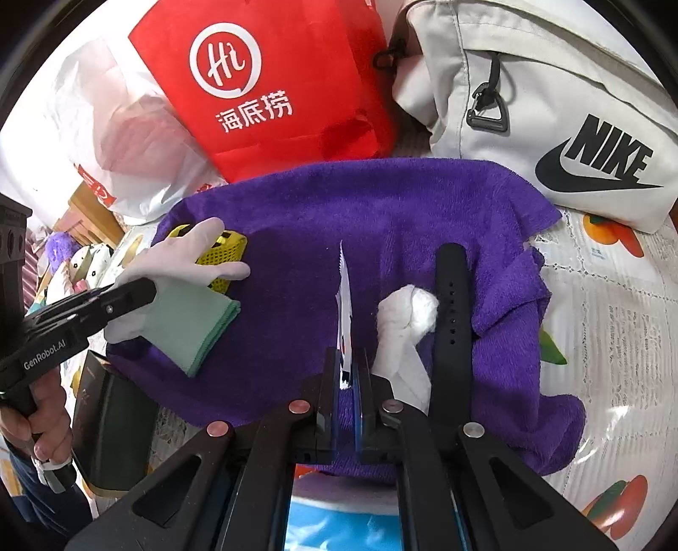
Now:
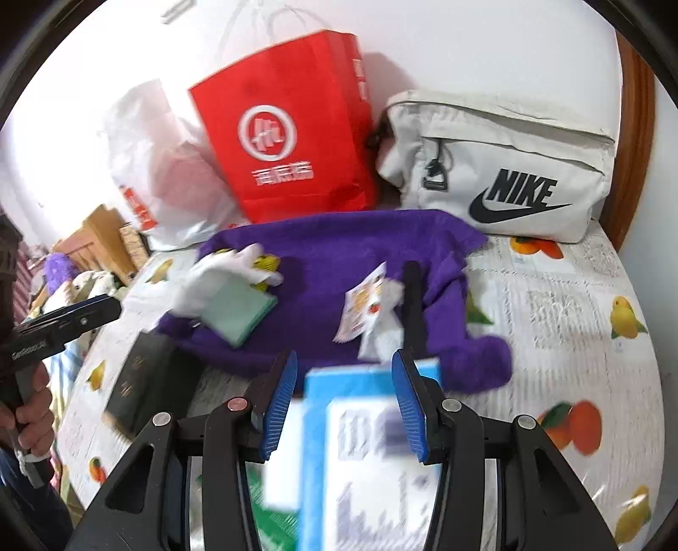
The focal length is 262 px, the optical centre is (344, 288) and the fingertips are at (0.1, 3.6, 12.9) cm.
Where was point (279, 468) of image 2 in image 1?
out of view
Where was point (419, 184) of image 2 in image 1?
[462, 119]
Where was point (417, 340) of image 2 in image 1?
[456, 402]
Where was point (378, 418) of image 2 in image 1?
out of view
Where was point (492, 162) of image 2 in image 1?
[577, 102]
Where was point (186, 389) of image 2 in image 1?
[144, 423]
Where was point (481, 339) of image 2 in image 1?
[556, 409]
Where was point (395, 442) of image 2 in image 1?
out of view
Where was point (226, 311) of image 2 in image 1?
[172, 327]
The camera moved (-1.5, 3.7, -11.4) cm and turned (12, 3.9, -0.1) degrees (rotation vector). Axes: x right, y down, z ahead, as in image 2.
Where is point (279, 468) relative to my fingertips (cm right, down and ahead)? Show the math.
Same point in image 1: out of view, so can't triangulate
Estimated depth ≈ 13.6 cm
Right of the camera ≈ -4.2 cm
Down from the camera ≈ 11.7 cm
Offset = (right, down, depth) − fingertips = (-4.2, 11.7, 13.6) − (0.1, 3.6, 12.9) = (-4.3, 8.1, 0.7) cm
Would the fingertips close on that exact spot? no
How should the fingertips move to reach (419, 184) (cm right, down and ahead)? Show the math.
Same point in image 1: (462, 119)
Lens distortion: too large to triangulate
Estimated depth ≈ 30.0 cm
Right of the camera ≈ 9.4 cm
Down from the camera ≈ -13.1 cm
Offset = (right, down, depth) − fingertips = (9.4, -13.1, 30.0) − (0.1, 3.6, 12.9) = (9.3, -16.7, 17.1) cm
Would the fingertips close on that exact spot? no
